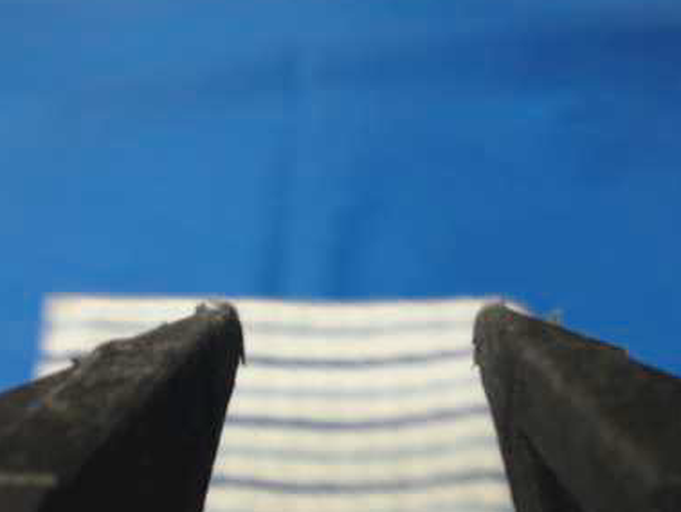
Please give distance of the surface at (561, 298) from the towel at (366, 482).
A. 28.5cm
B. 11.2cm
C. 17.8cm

B

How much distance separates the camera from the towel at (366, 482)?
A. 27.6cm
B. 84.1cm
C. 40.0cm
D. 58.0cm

C

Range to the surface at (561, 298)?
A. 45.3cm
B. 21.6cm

A

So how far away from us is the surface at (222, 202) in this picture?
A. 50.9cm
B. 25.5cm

A

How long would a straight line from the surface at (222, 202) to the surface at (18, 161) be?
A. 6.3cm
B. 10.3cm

B

